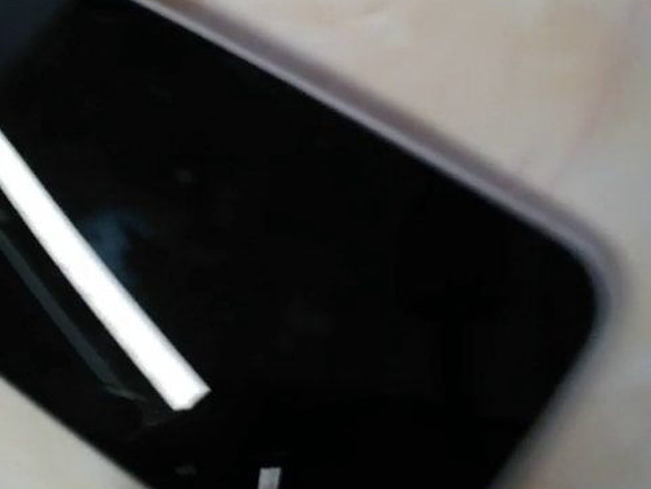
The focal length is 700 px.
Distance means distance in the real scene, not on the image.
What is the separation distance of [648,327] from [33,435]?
112mm

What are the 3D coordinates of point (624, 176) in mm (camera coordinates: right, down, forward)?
(47, -10, 104)

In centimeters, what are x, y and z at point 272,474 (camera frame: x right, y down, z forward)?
(-0.9, 3.8, 11.3)

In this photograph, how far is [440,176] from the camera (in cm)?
10.5

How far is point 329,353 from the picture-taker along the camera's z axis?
0.11 metres

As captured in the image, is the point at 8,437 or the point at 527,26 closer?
the point at 527,26

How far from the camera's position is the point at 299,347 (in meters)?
0.11

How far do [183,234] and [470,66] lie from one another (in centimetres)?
5.4

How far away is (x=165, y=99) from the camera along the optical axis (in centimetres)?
11.3

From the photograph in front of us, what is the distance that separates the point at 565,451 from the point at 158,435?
6.8 centimetres

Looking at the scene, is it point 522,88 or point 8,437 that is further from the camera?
point 8,437

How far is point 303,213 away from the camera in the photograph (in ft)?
0.36

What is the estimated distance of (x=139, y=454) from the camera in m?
0.12

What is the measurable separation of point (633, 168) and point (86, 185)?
0.299ft

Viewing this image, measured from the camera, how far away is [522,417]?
0.343 ft

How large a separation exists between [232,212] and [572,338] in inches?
2.24

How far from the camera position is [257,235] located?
0.11 meters

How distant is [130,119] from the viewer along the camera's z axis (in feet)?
0.38

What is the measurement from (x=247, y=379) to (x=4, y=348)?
0.05 m

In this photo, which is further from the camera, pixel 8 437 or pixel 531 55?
pixel 8 437

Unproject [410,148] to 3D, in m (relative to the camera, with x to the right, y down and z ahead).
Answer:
(0.013, -0.015, 0.109)
